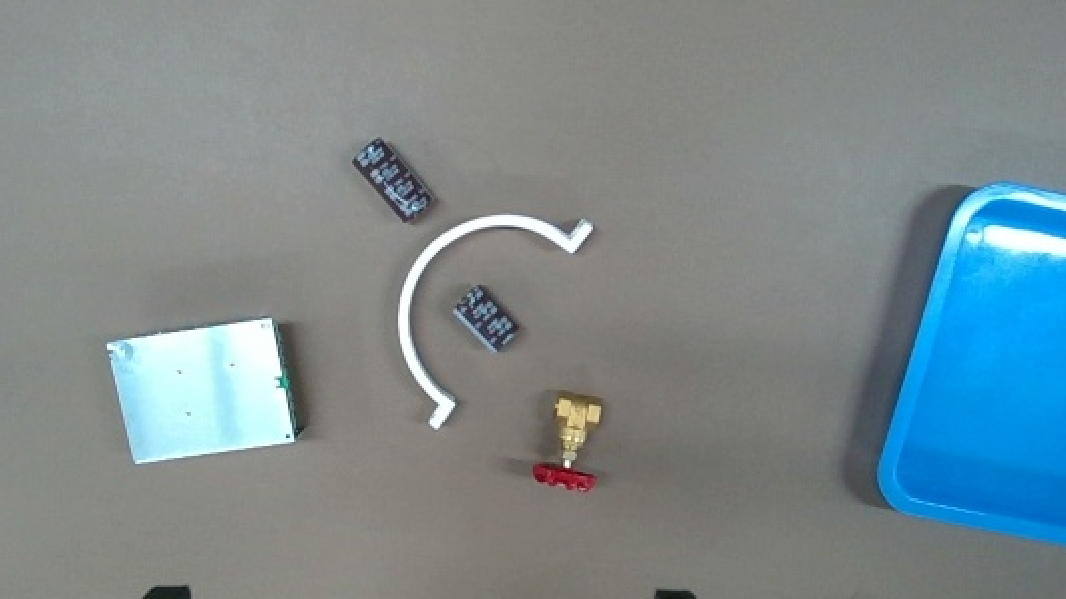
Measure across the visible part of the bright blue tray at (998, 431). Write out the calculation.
Real size ≈ 26.2 cm
Edges: (989, 527), (1054, 193)
Apparent size = sqrt((1054 - 989)^2 + (527 - 193)^2) = 340 px
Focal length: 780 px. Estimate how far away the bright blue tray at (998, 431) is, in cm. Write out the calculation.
Distance = focal length * real size / apparent size = 780 * 26.2 / 340 = 60.1 cm
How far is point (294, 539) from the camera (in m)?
0.654
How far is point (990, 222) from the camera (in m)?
0.602
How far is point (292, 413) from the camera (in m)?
0.605
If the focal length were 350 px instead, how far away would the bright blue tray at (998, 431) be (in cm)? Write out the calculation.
Distance = focal length * real size / apparent size = 350 * 26.2 / 340 = 27.0 cm
